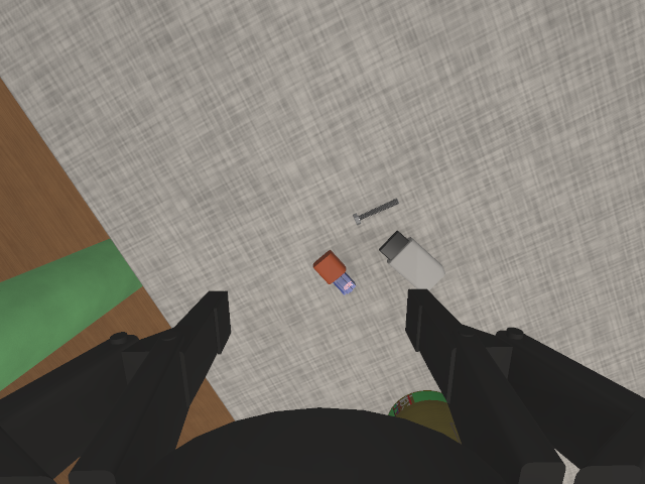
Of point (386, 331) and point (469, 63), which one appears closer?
point (469, 63)

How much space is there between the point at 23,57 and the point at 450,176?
30.2 centimetres

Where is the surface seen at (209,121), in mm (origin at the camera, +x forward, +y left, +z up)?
(226, 79, 84)

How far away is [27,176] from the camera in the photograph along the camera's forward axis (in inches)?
38.07

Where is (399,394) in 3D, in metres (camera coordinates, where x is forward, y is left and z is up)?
(0.285, -0.068, -0.134)

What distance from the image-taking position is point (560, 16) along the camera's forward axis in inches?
8.22

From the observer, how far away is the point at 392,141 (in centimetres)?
22.9

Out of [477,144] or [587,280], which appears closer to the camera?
[477,144]

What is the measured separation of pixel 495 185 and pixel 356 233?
0.350 ft

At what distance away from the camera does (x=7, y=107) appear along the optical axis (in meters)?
0.916

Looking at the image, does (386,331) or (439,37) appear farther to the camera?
(386,331)

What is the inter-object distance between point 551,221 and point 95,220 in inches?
45.46

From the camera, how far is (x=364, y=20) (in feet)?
0.688

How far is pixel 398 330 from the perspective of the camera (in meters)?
0.269

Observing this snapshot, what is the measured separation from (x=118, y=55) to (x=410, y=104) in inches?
7.79

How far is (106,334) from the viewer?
3.625ft

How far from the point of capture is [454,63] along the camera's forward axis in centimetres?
21.6

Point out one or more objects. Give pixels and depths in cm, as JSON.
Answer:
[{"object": "bolt", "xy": [375, 211], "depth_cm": 23.7}, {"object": "plug", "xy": [334, 272], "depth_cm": 24.2}]
